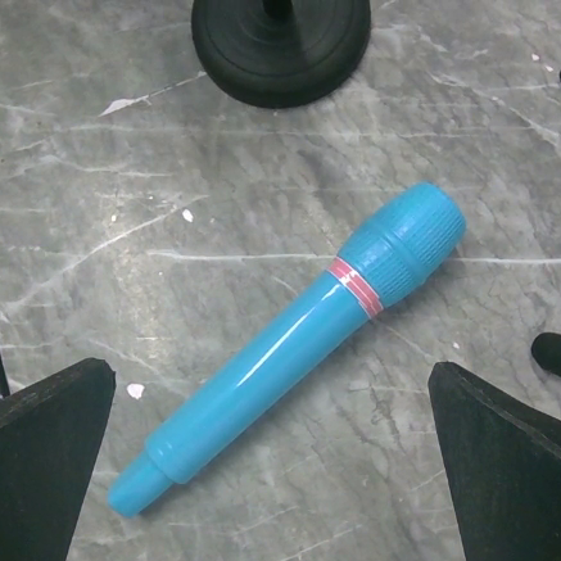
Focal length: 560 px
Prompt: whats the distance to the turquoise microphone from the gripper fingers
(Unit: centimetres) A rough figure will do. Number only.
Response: 13

